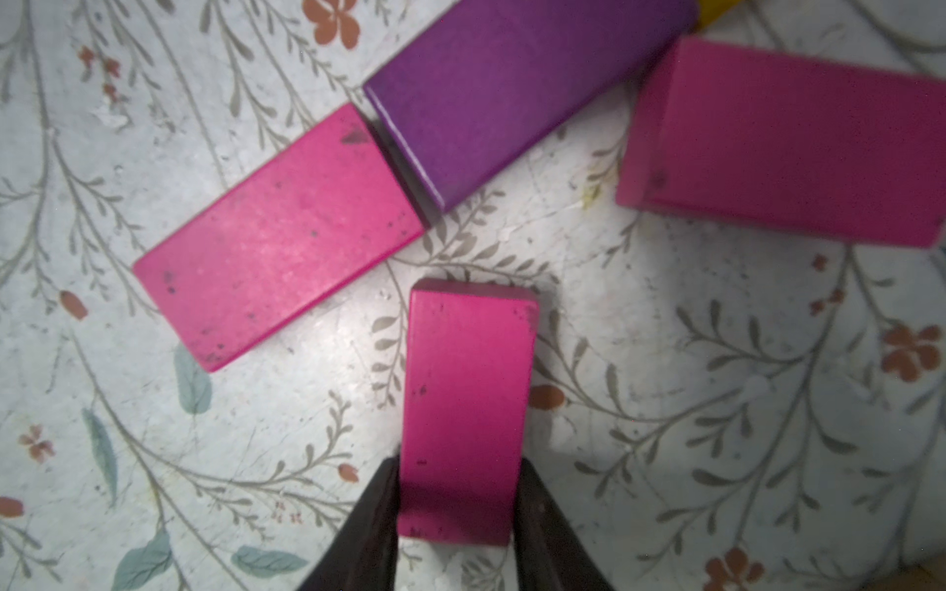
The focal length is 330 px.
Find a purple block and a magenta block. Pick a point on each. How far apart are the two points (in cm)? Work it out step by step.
Purple block: at (510, 64), depth: about 6.3 cm
Magenta block: at (320, 216), depth: about 6.9 cm
Offset across the image: about 4.7 cm
Depth offset = 6.9 - 6.3 = 0.6 cm
Total distance = sqrt(offset across the image^2 + depth offset^2) = sqrt(4.7^2 + 0.6^2) = 4.7 cm
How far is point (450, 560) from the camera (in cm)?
10.2
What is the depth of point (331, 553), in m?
0.063
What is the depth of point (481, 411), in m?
0.079
